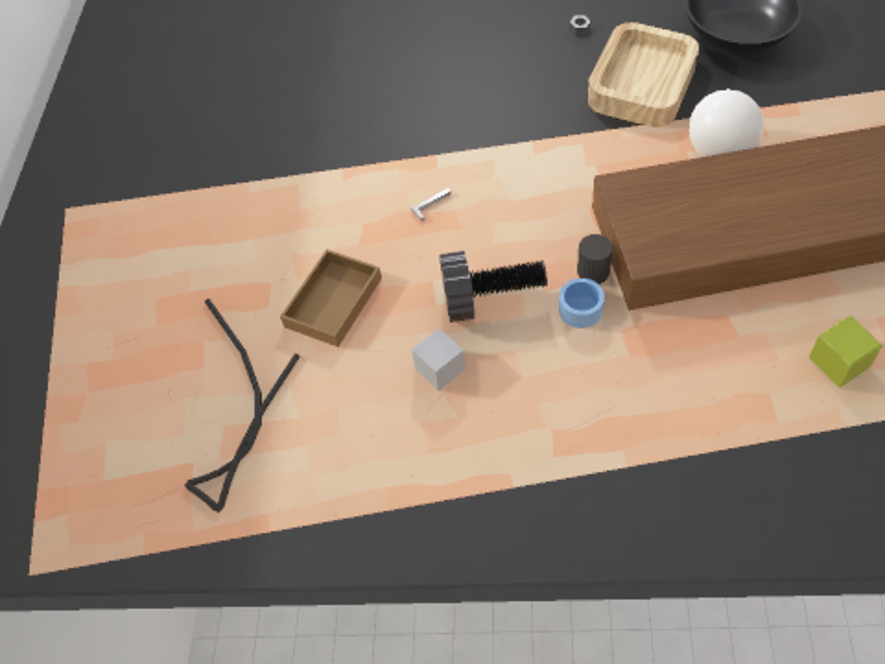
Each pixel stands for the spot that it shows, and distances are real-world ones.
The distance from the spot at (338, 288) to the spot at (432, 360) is 10.9cm.
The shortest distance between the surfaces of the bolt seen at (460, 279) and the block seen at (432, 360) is 1.2cm.
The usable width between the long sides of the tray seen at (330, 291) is 4.0cm.
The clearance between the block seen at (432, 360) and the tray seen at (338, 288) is 5.7cm.
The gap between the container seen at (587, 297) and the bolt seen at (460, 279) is 1.0cm.
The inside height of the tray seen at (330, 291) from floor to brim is 1.1cm.
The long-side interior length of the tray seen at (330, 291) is 6.1cm.
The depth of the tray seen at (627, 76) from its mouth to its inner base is 1.2cm.
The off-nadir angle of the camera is 34°.
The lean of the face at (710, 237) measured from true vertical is 90°.
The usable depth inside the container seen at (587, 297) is 1.5cm.
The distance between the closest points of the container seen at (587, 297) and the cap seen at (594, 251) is 0.8cm.
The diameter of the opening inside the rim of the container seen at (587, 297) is 2.5cm.
